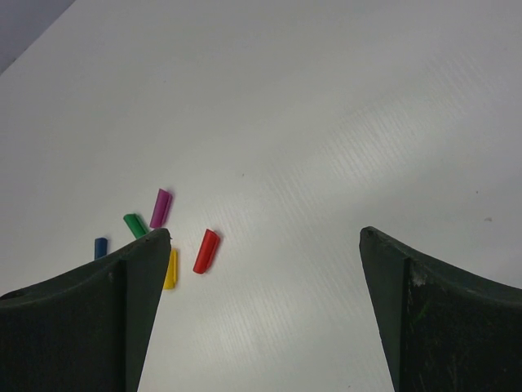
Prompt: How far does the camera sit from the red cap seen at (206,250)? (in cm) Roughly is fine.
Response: 30

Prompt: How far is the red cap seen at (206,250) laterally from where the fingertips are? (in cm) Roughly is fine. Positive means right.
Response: -5

